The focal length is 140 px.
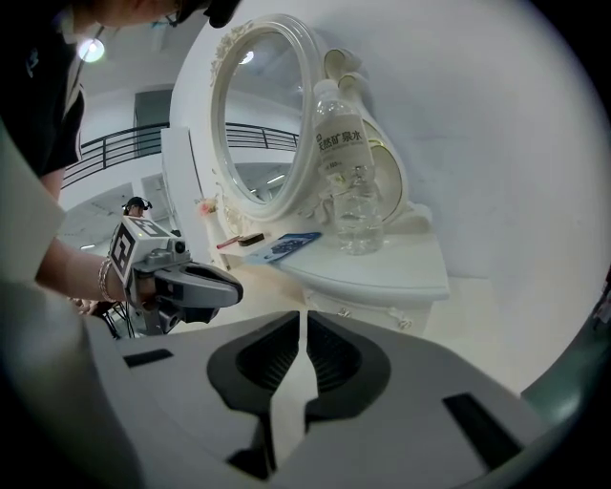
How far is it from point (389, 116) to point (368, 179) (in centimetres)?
15.9

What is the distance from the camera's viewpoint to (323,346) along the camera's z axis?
75 millimetres

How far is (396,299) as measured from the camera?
104mm

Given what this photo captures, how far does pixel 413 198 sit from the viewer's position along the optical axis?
0.679 ft

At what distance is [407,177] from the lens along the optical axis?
0.20m

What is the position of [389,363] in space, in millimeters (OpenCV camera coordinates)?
(34, 49, 42)

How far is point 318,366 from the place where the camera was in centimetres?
7.7

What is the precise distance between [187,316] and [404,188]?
14.42 inches

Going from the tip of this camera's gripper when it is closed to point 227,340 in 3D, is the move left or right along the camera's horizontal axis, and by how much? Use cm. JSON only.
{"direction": "left", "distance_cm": 3.0}

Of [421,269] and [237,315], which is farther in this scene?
[237,315]

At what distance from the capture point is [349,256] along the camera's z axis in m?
0.18

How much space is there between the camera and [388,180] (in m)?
0.18

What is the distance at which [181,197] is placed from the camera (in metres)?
0.95

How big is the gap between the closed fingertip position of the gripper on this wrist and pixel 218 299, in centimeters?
9.6

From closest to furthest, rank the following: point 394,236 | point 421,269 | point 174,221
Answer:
1. point 421,269
2. point 394,236
3. point 174,221

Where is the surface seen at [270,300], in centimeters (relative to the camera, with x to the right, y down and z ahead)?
(-7.1, 12.6, 28.8)

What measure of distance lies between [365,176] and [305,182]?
14.8 centimetres

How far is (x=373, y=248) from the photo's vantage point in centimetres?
17.5

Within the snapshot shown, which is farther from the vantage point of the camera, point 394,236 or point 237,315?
point 237,315

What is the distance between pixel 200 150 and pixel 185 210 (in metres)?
0.50

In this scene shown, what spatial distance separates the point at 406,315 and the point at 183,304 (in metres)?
0.24

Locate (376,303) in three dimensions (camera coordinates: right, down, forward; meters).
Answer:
(0.067, 0.058, 0.119)

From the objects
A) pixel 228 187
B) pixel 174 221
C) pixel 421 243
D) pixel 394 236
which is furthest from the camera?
pixel 174 221

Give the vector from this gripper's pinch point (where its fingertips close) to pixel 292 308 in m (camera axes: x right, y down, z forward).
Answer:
(-0.015, 0.071, 0.141)

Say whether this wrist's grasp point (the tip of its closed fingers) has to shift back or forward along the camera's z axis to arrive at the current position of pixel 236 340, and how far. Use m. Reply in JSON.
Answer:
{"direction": "back", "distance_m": 0.049}

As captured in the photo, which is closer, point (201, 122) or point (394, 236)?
point (394, 236)

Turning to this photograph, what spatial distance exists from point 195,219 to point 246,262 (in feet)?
3.78
